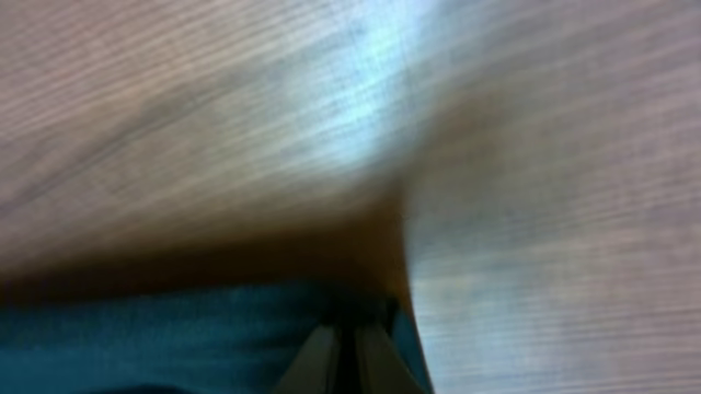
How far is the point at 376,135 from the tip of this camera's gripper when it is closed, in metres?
0.10

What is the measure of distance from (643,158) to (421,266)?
0.348 ft

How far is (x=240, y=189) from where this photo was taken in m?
0.19

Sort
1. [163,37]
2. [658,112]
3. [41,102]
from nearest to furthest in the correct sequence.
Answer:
[658,112]
[163,37]
[41,102]

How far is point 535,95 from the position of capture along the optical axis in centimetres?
14.7

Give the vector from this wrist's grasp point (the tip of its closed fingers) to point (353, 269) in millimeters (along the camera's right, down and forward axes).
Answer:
(3, 5, 94)

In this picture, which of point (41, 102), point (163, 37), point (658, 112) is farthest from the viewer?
point (41, 102)

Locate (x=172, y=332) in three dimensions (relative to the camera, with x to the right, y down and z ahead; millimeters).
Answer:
(-103, 81, 208)

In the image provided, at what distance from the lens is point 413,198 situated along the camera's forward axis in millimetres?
171

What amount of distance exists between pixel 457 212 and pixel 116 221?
0.19 metres

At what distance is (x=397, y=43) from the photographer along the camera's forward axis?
0.15 m

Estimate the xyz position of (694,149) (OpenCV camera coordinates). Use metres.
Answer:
(0.141, -0.019, 0.143)

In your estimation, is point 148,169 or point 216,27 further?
point 148,169

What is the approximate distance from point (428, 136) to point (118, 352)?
223 millimetres

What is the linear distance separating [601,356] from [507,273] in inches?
2.62

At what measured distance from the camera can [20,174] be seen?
0.692 ft

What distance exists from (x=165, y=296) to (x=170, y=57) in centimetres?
13.7

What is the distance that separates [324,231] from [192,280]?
91mm

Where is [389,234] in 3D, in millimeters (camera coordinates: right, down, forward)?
(21, 20, 179)

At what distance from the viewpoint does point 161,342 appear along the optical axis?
0.21m

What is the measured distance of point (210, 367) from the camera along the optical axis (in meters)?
0.21

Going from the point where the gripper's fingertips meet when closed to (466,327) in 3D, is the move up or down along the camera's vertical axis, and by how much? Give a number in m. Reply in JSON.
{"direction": "down", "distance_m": 0.035}

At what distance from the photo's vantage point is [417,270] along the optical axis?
18.2 centimetres

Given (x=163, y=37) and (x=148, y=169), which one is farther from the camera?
(x=148, y=169)

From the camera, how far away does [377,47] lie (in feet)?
0.50

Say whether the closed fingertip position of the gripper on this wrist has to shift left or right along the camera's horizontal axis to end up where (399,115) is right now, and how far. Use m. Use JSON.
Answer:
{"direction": "right", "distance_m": 0.023}
